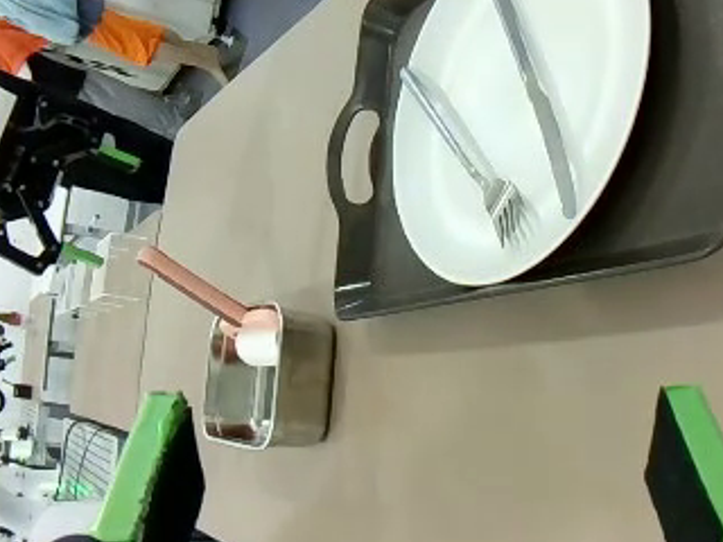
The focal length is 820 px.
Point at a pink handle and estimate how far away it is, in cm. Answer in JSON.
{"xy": [186, 281], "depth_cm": 68.8}
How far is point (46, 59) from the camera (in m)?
4.406
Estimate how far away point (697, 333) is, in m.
0.383
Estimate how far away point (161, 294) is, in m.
1.203
